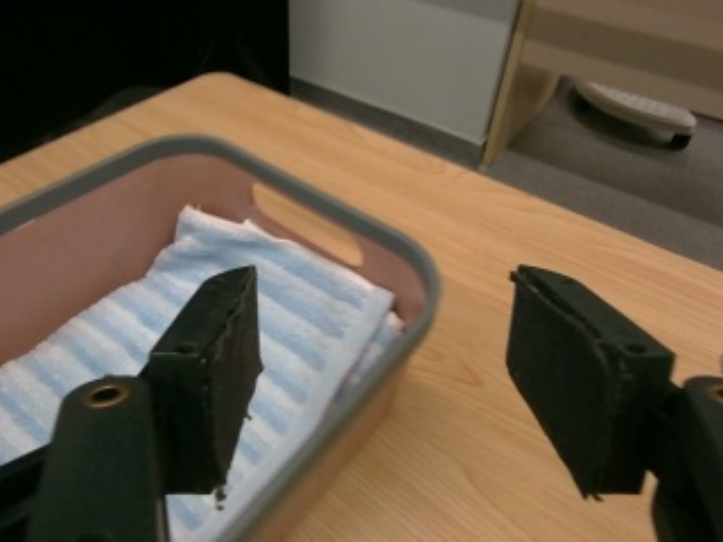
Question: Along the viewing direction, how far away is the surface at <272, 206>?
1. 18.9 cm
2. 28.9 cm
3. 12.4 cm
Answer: 2. 28.9 cm

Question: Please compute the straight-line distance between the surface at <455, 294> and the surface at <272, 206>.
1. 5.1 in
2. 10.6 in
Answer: 1. 5.1 in

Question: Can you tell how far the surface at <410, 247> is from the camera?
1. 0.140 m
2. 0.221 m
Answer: 2. 0.221 m

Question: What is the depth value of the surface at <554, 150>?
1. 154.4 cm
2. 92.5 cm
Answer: 1. 154.4 cm

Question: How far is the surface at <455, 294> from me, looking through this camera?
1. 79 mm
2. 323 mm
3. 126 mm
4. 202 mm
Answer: 2. 323 mm

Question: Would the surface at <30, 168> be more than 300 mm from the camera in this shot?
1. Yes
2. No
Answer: 1. Yes

